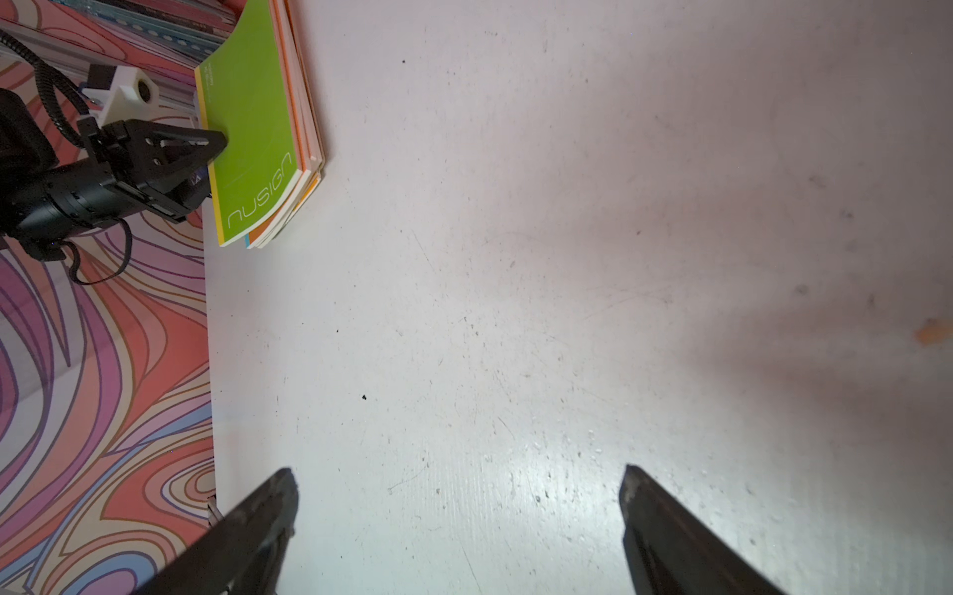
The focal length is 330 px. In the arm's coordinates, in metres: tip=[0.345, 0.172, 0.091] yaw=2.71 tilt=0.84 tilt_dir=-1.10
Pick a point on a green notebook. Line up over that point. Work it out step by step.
Green notebook: pixel (242, 102)
Where the gripper would land: (577, 417)
Gap right in the picture ≈ -0.338 m
Gap up in the picture ≈ 0.244 m
Picture right, in the arm's axes = (cos(yaw), sin(yaw)) = (cos(2.71), sin(2.71)) = (-0.908, 0.418)
Picture up, in the arm's axes = (-sin(yaw), cos(yaw)) = (-0.418, -0.908)
Move = gap right × picture right + gap up × picture up = -0.338 × (-0.908, 0.418) + 0.244 × (-0.418, -0.908) = (0.205, -0.363) m
Goal = tip + move = (0.345, 0.172) + (0.205, -0.363) = (0.550, -0.191) m
Length of the move = √(0.205² + (-0.363)²) = 0.417 m
Lined up before moving (within 0.02 m)? 0.417 ≥ 0.02, so no
